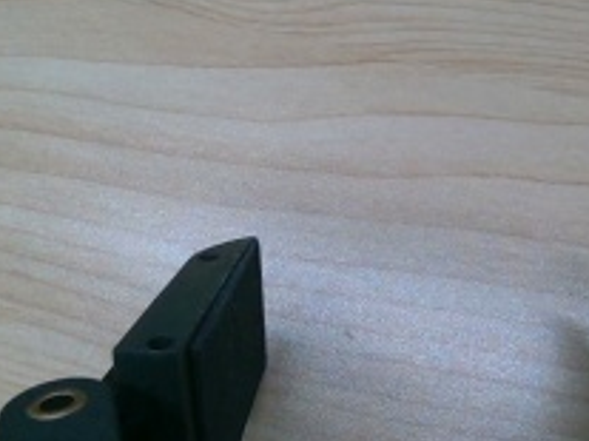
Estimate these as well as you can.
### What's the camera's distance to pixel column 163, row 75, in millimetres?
149 millimetres

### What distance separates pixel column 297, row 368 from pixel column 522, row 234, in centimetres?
5.1 centimetres

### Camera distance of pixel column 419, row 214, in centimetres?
12.2 centimetres

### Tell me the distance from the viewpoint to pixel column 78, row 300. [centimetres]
12.0 centimetres

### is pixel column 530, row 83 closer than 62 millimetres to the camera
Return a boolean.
false

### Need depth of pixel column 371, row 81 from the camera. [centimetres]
14.2 centimetres

